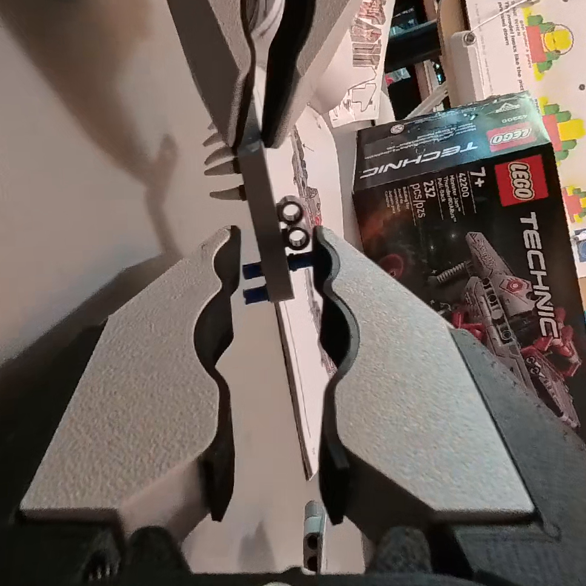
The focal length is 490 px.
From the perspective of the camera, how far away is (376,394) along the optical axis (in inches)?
3.18

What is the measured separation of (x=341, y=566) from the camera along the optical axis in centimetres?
23.8

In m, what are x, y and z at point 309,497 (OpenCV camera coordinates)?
(0.007, 0.088, 0.216)

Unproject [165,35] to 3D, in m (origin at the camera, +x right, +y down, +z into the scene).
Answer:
(-0.045, -0.091, 0.166)

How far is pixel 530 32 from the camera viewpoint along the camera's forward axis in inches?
18.25

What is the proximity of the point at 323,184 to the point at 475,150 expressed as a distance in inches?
5.27

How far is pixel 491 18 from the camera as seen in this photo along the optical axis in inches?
17.88

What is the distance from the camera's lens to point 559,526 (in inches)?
2.51

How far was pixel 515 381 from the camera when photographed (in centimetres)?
8.5

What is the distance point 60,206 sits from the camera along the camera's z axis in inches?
4.44

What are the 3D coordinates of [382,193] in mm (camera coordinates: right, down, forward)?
(68, -78, 374)

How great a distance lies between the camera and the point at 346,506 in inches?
3.08

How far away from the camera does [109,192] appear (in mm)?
128
